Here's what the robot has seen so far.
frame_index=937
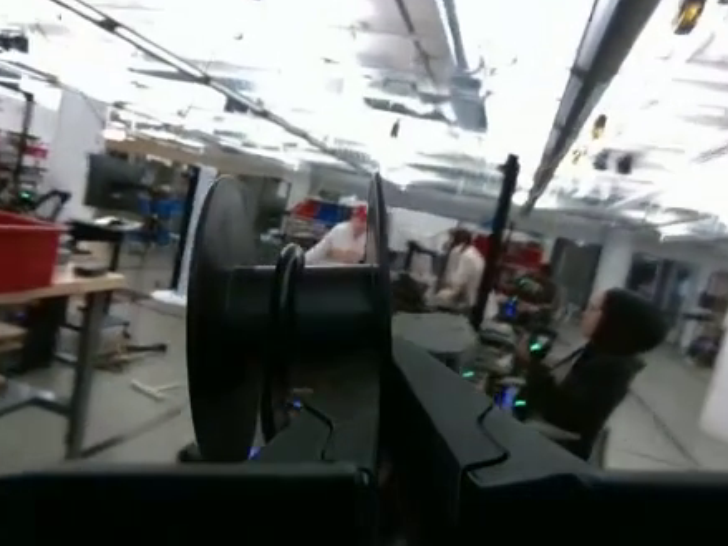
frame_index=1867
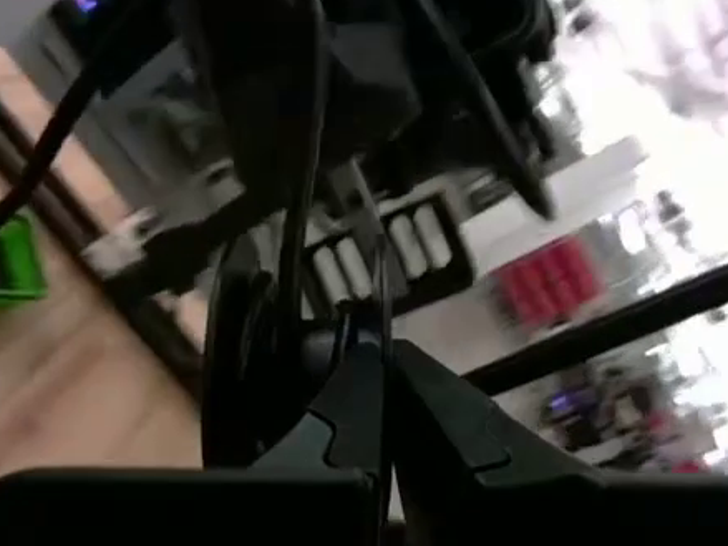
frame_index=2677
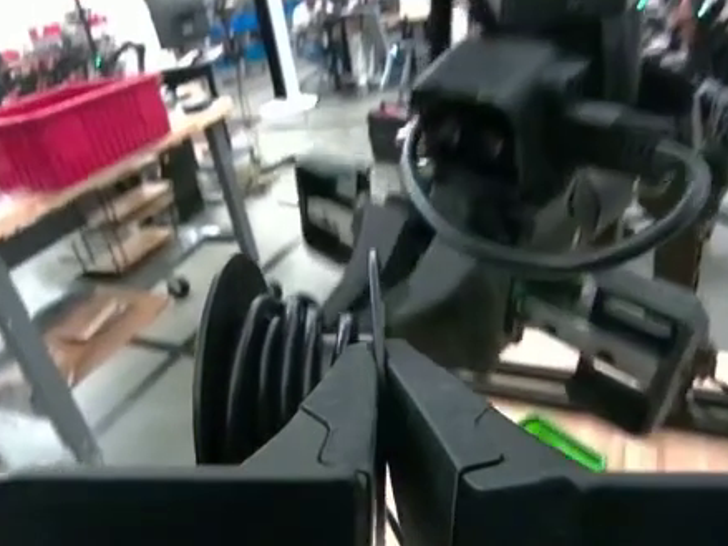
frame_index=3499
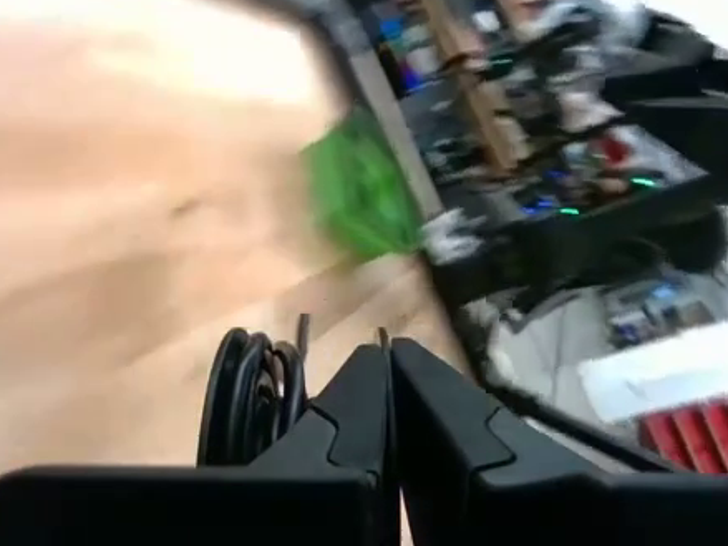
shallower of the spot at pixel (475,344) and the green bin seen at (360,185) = the green bin seen at (360,185)
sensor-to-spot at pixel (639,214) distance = 0.60 m
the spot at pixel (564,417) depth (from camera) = 0.70 m
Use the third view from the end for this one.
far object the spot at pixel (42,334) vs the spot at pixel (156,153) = the spot at pixel (156,153)
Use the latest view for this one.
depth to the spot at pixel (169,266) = 0.30 m
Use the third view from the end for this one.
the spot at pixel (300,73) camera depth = 0.14 m
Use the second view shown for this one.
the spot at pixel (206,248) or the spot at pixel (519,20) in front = the spot at pixel (519,20)
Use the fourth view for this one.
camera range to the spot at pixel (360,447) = 0.06 m
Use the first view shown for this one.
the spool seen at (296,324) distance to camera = 0.12 m
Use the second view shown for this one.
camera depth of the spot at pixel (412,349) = 0.10 m
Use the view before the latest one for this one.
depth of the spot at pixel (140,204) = 2.40 m
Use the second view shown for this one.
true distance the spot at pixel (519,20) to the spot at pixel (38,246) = 0.70 m
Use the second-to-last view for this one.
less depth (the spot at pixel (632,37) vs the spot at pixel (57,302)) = the spot at pixel (632,37)
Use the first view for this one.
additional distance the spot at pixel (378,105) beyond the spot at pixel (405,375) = 5.19 m
